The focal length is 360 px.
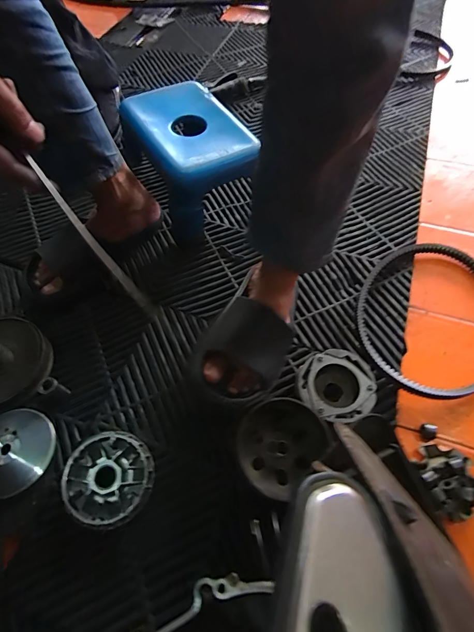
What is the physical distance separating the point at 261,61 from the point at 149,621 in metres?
1.219

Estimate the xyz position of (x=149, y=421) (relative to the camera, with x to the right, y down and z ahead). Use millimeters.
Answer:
(-120, 145, 493)

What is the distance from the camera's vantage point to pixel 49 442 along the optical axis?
468mm

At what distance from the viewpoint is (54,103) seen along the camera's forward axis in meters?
0.418

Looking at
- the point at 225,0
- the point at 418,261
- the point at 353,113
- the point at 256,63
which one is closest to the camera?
the point at 353,113

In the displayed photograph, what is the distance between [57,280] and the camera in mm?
573

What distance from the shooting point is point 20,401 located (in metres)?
0.493

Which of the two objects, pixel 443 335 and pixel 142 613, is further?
pixel 443 335

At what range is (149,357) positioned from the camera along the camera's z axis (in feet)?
1.774

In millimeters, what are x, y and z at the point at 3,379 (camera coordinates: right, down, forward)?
(-332, 91, 508)

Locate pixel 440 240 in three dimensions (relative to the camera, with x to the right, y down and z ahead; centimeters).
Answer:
(36.4, -13.6, 63.9)

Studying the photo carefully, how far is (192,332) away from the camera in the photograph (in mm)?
563

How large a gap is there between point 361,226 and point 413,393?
1.113ft

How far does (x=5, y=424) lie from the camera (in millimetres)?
472

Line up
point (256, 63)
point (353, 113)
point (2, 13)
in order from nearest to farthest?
point (353, 113)
point (2, 13)
point (256, 63)

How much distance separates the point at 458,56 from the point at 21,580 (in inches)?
54.74

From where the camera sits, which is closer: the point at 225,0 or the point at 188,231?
the point at 188,231

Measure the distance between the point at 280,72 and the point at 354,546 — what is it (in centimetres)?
36.6

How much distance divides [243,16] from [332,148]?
1.153 meters

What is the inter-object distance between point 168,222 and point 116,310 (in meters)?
0.207

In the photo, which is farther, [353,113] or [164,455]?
[164,455]

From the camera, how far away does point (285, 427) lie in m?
0.480

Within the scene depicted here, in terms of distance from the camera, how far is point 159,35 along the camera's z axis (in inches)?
44.45
